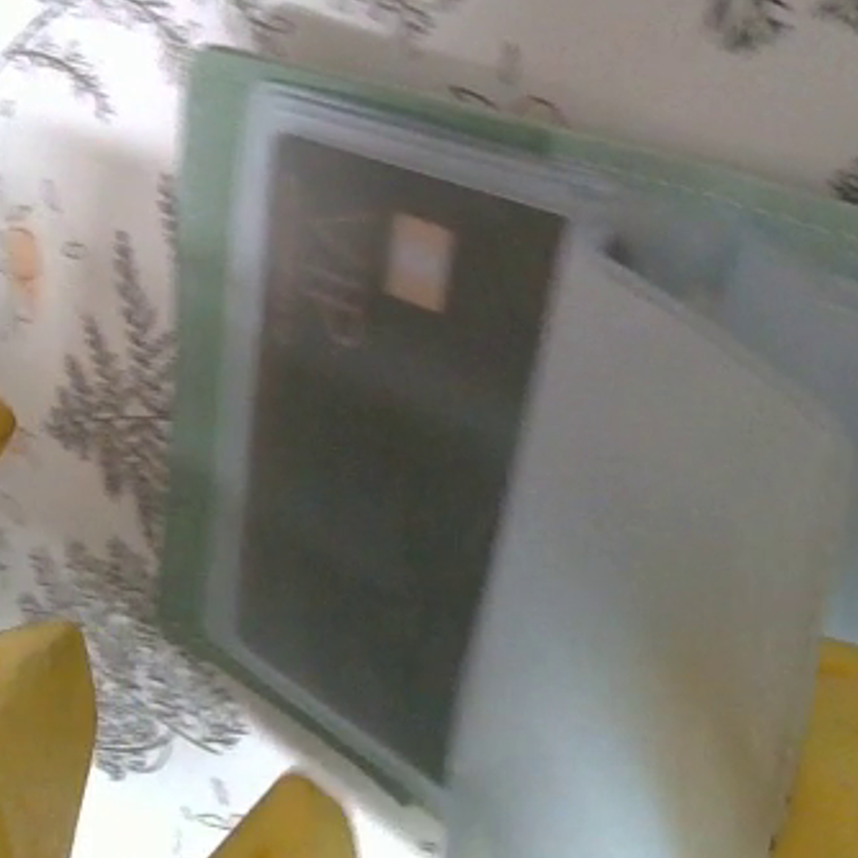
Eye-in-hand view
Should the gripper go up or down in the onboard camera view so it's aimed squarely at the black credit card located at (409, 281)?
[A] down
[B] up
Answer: B
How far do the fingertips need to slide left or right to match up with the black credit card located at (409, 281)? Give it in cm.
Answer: Right by 0.4 cm.
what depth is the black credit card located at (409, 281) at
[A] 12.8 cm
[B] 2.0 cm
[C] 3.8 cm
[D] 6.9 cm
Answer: A
